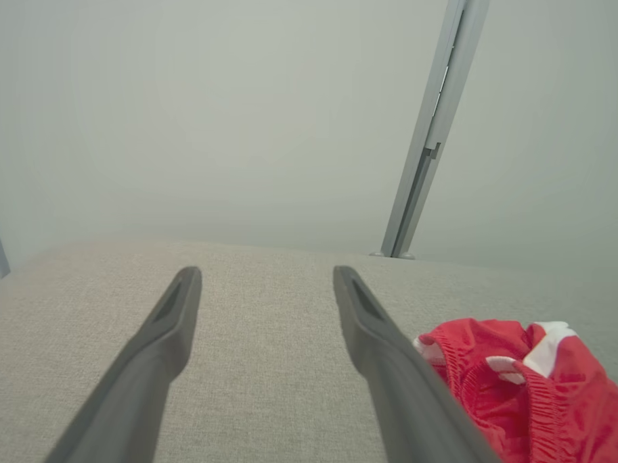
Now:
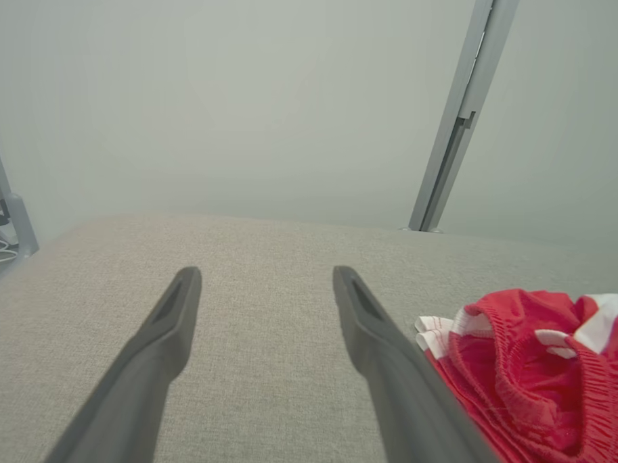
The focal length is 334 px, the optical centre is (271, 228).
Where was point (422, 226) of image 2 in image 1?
[393, 251]
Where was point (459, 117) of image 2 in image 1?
[426, 147]
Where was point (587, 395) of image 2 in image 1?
[533, 419]
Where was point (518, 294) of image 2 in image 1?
[469, 323]
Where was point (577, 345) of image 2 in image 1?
[525, 369]
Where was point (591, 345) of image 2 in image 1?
[539, 369]
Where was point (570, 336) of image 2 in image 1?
[519, 361]
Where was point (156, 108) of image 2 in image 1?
[133, 134]
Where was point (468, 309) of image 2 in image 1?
[422, 338]
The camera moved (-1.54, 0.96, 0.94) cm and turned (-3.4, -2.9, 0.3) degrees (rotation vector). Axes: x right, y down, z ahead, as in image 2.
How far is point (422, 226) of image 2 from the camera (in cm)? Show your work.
Match in image 1: (393, 251)
Lens distortion: small
Without the rotation = (393, 251) rotated by (3.4, 2.9, -0.3) degrees = (412, 231)
Disparity in x = 412 - 422 = -10 px
Pixels from centre = 412 - 271 = 141 px
Depth = (focal length * move right - pixels from centre * move ahead) / disparity = (334 * (-1.54) - 141 * 0.94) / (-10) = (-514.36 - 132.54) / (-10) = -646.9 / (-10) = 64.7 cm
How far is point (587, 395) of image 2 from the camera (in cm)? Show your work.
Match in image 1: (533, 419)
Lens distortion: too large to triangulate
Depth by eye: about 18.6 cm
